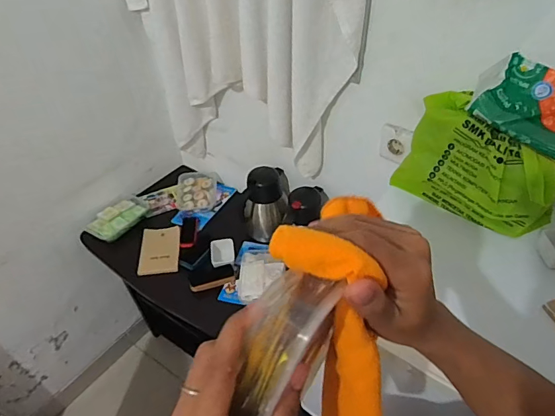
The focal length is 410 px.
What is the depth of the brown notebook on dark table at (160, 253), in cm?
114.4
